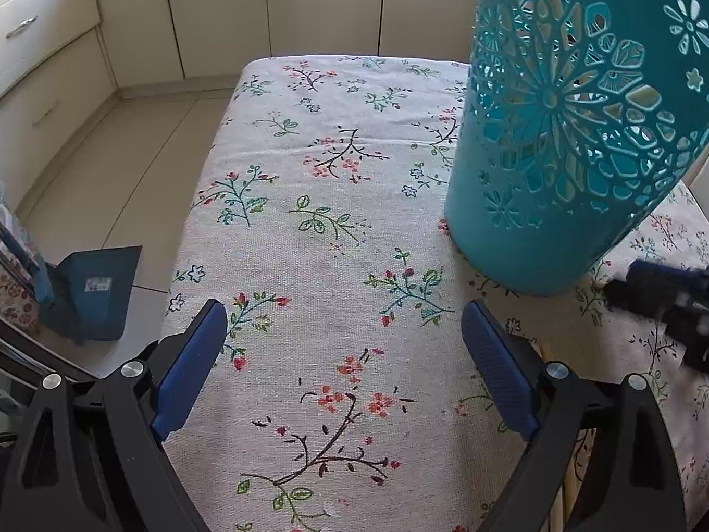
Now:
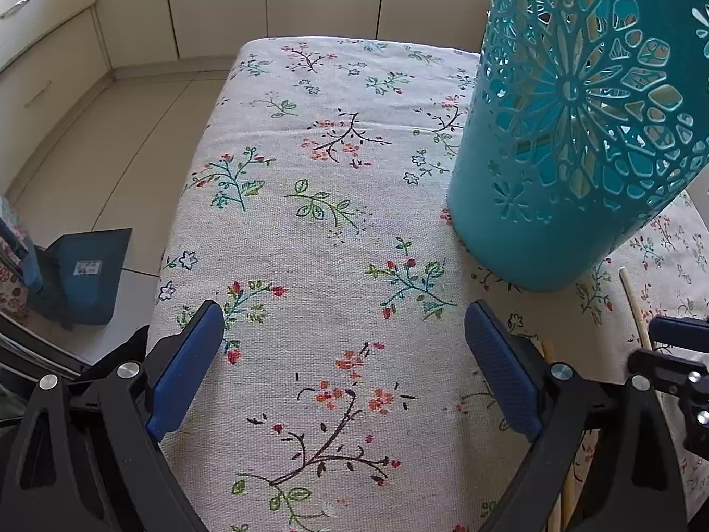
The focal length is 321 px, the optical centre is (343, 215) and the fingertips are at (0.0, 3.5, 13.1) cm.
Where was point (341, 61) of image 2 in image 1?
[340, 79]
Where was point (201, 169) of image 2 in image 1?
[207, 188]
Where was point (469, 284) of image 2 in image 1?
[466, 290]
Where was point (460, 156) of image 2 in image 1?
[454, 167]
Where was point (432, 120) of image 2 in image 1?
[429, 133]
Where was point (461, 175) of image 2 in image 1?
[455, 186]
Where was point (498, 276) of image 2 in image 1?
[496, 283]
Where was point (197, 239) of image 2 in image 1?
[205, 254]
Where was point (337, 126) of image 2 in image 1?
[337, 143]
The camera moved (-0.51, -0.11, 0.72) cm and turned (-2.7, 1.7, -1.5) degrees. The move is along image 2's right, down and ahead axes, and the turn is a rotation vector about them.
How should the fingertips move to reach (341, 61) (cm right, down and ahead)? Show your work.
Match in image 1: (340, 79)
Lens distortion: small
Without the rotation = (340, 79) rotated by (2.7, -1.7, 1.5) degrees = (334, 61)
Disparity in x = 334 - 341 = -7 px, too small to triangulate
Depth by eye ≈ 26.4 cm
Right of the camera ≈ -0.2 cm
Down from the camera ≈ -13.8 cm
Offset = (right, down, depth) - fingertips = (-0.2, -13.8, 26.4) - (0.0, 3.5, 13.1) = (-0.2, -17.3, 13.3) cm
Between the fingers? no
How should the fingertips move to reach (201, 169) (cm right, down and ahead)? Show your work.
Match in image 1: (207, 188)
Lens distortion: small
Without the rotation = (207, 188) rotated by (2.7, -1.7, 1.5) degrees = (196, 168)
Disparity in x = 196 - 201 = -5 px, too small to triangulate
Depth by eye ≈ 17.1 cm
Right of the camera ≈ -8.2 cm
Down from the camera ≈ -2.7 cm
Offset = (right, down, depth) - fingertips = (-8.2, -2.7, 17.1) - (0.0, 3.5, 13.1) = (-8.2, -6.2, 4.0) cm
Between the fingers? no
